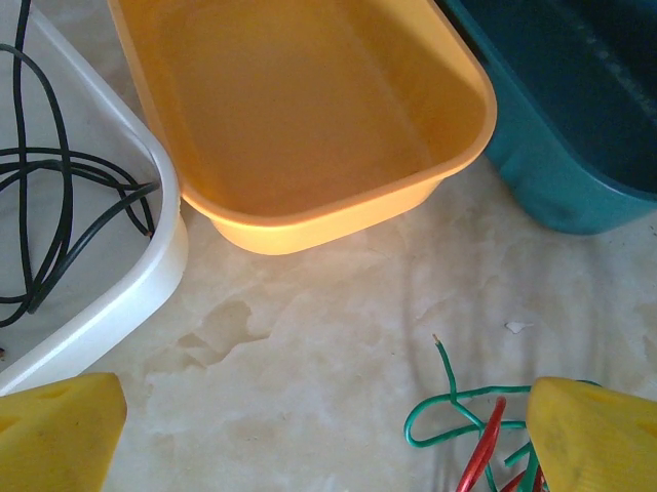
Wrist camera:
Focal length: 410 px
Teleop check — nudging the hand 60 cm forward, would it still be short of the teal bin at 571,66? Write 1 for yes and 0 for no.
0
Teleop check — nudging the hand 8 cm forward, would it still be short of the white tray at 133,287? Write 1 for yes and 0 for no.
0
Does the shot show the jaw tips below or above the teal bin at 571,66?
In the shot, the jaw tips are below the teal bin at 571,66.
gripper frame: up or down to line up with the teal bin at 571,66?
It's up.
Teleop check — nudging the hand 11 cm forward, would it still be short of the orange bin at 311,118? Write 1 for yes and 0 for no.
1
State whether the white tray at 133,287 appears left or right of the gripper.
The white tray at 133,287? left.
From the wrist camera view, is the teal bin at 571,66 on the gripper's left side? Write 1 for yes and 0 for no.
0
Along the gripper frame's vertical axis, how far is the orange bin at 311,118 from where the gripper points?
Shift 3.3 cm up.
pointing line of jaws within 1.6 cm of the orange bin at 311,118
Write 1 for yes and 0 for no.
0
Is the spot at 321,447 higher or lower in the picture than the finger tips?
In the picture, the spot at 321,447 appears lower than the finger tips.
